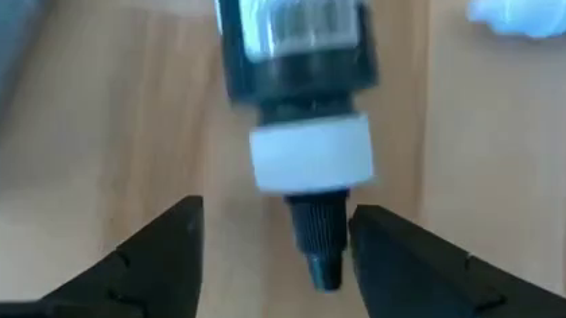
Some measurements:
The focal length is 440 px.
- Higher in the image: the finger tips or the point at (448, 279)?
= the finger tips
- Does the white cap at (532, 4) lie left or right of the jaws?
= right
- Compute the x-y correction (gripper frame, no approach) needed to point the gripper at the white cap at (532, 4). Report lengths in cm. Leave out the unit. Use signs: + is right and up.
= 6.2, 5.1
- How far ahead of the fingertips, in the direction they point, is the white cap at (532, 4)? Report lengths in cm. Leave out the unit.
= 1.6
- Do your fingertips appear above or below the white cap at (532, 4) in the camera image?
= below
